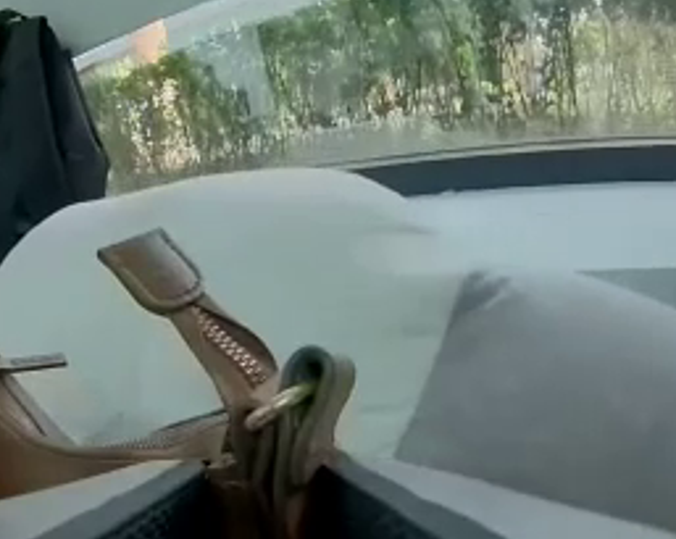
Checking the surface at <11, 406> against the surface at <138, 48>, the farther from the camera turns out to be the surface at <138, 48>.
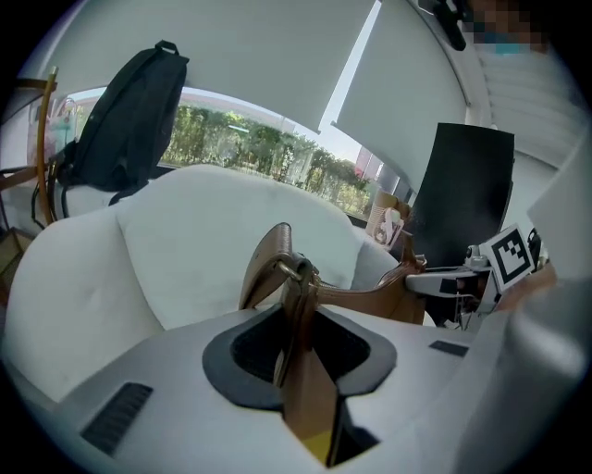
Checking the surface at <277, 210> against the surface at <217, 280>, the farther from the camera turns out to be the surface at <277, 210>.
